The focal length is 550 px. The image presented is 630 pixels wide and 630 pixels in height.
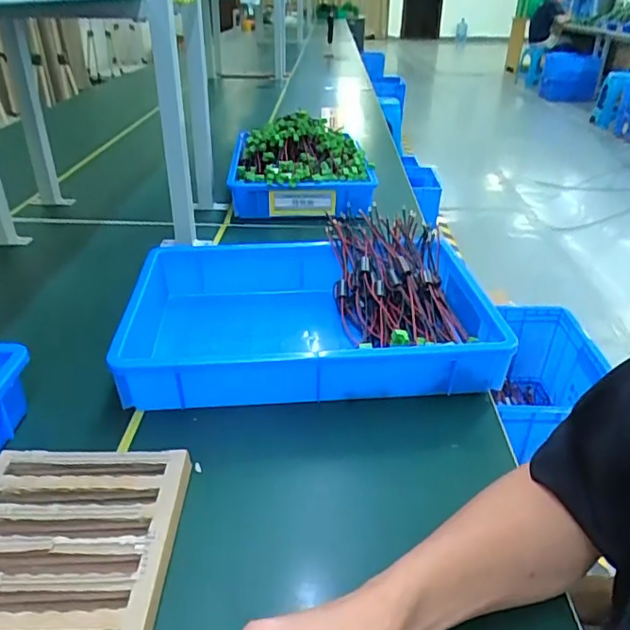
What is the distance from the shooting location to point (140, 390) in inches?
22.10

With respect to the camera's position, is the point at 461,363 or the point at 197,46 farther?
the point at 197,46

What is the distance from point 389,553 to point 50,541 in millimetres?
276

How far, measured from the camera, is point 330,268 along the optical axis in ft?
2.548

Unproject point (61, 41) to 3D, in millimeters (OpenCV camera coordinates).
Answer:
(-1031, -1116, 2252)

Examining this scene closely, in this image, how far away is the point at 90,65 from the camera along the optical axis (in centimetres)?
249.1

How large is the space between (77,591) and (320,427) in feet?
0.870

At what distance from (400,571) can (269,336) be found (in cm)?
40.5

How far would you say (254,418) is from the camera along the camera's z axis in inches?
23.31

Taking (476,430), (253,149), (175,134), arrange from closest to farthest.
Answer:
(476,430) → (175,134) → (253,149)

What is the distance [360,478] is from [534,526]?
6.85 inches

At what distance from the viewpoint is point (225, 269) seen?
29.90 inches

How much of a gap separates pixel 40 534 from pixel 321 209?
27.08 inches

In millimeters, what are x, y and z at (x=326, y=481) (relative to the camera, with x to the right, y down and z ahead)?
(11, 159, 527)

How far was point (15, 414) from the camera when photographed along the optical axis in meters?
0.540

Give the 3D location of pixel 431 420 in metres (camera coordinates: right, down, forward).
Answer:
(0.124, 0.112, 0.586)

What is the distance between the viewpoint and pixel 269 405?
0.597 metres

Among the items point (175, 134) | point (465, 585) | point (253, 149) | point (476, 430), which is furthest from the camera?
point (253, 149)

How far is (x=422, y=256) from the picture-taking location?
78.0cm

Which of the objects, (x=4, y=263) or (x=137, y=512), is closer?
(x=137, y=512)

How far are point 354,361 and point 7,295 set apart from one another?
60.3 cm

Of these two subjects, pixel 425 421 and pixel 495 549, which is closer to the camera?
pixel 495 549

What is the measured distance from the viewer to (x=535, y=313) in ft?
4.158
